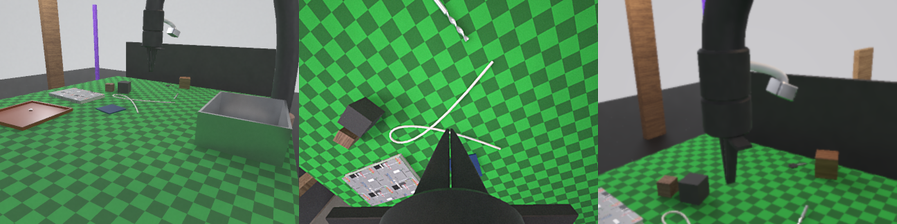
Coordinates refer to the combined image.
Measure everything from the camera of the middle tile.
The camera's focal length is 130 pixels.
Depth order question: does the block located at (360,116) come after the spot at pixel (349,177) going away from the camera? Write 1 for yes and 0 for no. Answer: 0
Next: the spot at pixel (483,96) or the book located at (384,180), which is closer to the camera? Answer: the spot at pixel (483,96)
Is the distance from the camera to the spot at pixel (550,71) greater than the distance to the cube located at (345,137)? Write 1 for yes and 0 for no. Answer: 0
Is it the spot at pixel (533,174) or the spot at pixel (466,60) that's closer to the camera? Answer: the spot at pixel (466,60)
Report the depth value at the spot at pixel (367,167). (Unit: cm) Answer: about 33.8 cm
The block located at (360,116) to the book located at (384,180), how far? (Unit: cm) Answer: about 20.9 cm
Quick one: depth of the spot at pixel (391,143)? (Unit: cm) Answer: about 31.0 cm
